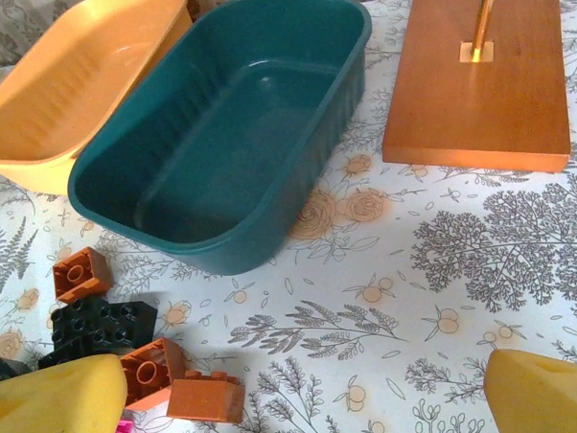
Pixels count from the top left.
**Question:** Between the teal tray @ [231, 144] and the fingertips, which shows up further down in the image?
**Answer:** The fingertips.

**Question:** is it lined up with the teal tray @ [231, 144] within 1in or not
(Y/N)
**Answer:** N.

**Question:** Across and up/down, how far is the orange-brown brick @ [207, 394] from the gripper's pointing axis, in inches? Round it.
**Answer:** 2 left, 4 down

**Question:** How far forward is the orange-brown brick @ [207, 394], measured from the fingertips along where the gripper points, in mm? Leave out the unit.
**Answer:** 74

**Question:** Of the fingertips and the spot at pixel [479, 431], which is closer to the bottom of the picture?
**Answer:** The spot at pixel [479, 431].

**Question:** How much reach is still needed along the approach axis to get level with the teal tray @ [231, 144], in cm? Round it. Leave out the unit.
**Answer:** 26

